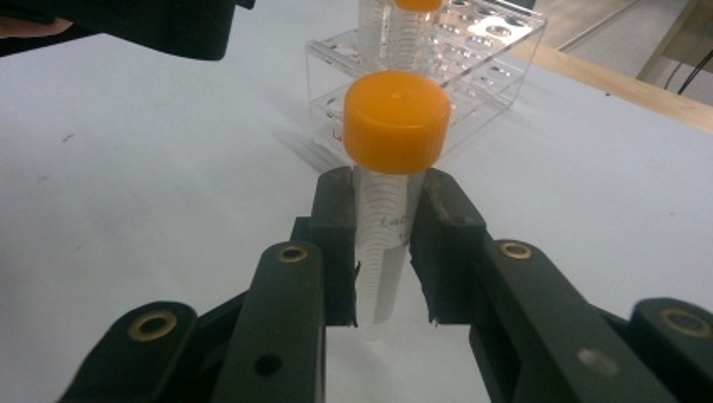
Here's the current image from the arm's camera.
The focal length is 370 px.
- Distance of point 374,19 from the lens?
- roughly 0.211 m
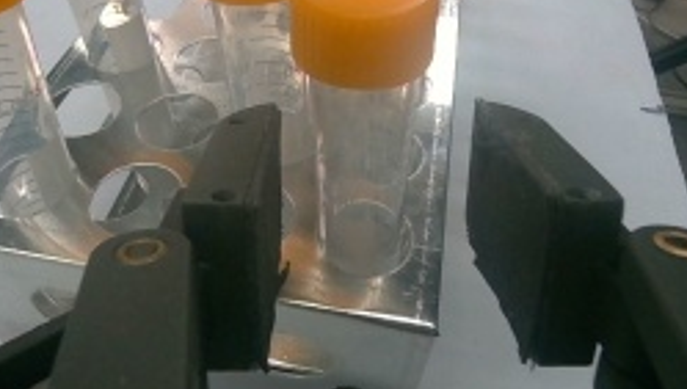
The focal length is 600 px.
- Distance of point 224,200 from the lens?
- roughly 0.076 m
